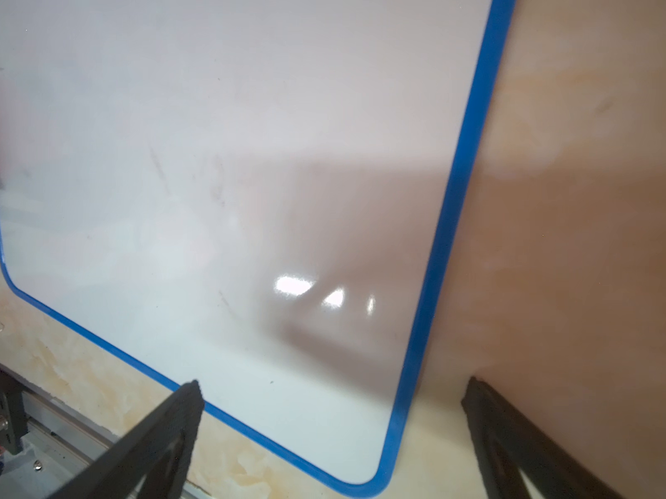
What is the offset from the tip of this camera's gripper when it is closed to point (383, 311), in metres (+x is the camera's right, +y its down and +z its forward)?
(0.021, -0.027, 0.012)

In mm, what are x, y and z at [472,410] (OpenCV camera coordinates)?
(45, 49, 92)

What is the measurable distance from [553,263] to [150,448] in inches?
4.89

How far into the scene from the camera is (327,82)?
0.317 ft

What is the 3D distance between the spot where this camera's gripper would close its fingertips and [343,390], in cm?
2.7

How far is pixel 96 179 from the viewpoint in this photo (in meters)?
0.15

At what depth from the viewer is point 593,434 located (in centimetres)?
9.1

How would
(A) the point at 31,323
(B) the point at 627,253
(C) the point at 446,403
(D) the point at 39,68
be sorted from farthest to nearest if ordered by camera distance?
1. (A) the point at 31,323
2. (D) the point at 39,68
3. (C) the point at 446,403
4. (B) the point at 627,253

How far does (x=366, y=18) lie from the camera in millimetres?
88

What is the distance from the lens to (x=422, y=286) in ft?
0.33

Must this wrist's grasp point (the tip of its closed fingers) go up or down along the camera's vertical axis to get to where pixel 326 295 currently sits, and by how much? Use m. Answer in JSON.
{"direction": "up", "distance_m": 0.031}

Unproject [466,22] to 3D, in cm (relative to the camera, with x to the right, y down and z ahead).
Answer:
(3.9, -6.1, 8.1)

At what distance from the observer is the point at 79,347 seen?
19.5 cm

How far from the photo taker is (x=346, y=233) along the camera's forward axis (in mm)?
106

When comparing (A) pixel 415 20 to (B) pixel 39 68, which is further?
(B) pixel 39 68

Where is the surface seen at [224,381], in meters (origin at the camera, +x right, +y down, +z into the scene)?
(-0.057, 0.065, 0.147)

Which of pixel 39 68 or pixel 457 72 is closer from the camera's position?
pixel 457 72

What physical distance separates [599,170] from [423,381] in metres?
0.08

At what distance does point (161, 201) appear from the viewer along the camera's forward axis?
13.7cm

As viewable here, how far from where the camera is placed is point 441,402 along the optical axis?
10.7cm

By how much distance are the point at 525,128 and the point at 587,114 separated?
14 millimetres

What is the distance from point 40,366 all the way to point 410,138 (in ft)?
1.05

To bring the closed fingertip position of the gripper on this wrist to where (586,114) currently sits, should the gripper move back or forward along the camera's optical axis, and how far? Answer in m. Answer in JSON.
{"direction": "back", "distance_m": 0.020}

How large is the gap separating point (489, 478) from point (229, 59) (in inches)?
6.32

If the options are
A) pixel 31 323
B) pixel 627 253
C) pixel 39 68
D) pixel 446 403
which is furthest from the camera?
pixel 31 323

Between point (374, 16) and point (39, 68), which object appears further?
point (39, 68)

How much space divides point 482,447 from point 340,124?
10.7cm
